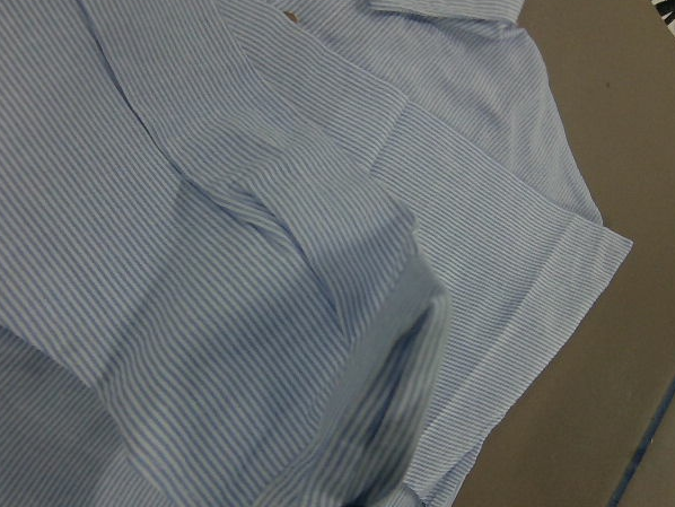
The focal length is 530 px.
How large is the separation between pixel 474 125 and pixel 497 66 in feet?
0.132

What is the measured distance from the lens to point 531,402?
360mm

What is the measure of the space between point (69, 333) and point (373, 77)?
19.8 cm

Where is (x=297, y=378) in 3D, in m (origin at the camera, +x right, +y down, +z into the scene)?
(-0.018, 0.057, 0.236)

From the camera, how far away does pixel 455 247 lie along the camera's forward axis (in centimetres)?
31.9

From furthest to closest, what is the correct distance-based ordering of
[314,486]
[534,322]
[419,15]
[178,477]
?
[534,322] → [419,15] → [178,477] → [314,486]

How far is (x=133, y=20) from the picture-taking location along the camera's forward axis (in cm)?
23.4

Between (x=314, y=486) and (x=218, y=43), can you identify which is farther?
(x=218, y=43)

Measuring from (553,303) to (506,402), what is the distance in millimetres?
72

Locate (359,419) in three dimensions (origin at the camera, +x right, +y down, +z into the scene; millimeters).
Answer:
(7, 50, 159)

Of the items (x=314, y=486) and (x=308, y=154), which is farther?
(x=308, y=154)

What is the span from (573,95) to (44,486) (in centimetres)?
38.4

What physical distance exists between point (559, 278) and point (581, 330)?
0.056 m

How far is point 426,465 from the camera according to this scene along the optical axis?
30.9cm

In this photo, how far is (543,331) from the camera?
339 millimetres

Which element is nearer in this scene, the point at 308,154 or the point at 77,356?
the point at 77,356

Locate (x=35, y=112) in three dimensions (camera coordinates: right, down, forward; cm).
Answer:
(-12.5, -5.9, 21.6)

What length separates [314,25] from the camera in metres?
0.274

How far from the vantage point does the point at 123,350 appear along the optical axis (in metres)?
0.224

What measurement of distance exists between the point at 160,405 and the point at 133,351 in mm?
26

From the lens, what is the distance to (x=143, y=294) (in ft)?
0.752

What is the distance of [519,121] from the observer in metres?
0.338

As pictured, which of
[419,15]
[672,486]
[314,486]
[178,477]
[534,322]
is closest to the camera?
[314,486]
